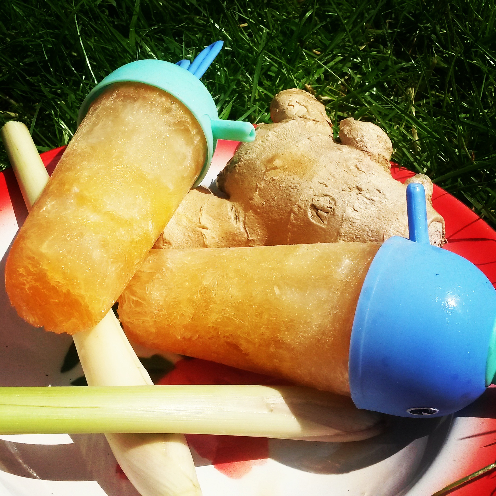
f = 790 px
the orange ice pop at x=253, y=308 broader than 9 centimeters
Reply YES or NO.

NO

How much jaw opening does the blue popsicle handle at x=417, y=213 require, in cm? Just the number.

0.6

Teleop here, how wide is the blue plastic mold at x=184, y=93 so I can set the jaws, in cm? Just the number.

5.5

